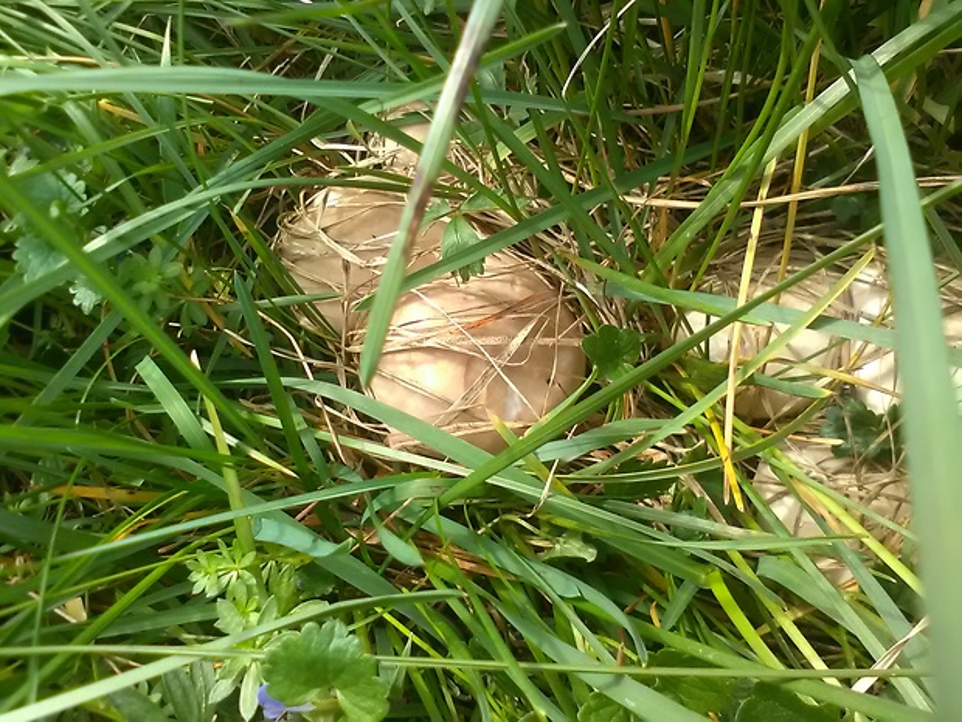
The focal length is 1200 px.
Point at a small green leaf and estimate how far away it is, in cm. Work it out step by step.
Position in the image: (860, 430)
Edges: (826, 420), (897, 441)
Apparent size = sqrt((897 - 826)^2 + (441 - 420)^2) = 74 px
Real size ≈ 2.1 cm
Depth = focal length * real size / apparent size = 1200 * 2.1 / 74 = 34.1 cm
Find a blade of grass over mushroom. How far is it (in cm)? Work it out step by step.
Position in the image: (615, 390)
Edges: (425, 517), (838, 250)
Apparent size = sqrt((838 - 425)^2 + (517 - 250)^2) = 492 px
Real size ≈ 12.4 cm
Depth = focal length * real size / apparent size = 1200 * 12.4 / 492 = 30.2 cm
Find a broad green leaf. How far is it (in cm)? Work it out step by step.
Position in the image: (460, 242)
Edges: (453, 218), (470, 277)
Apparent size = sqrt((470 - 453)^2 + (277 - 218)^2) = 61 px
Real size ≈ 1.7 cm
Depth = focal length * real size / apparent size = 1200 * 1.7 / 61 = 33.4 cm
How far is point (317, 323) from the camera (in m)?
0.38
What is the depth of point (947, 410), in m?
0.21
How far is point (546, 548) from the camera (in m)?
0.35
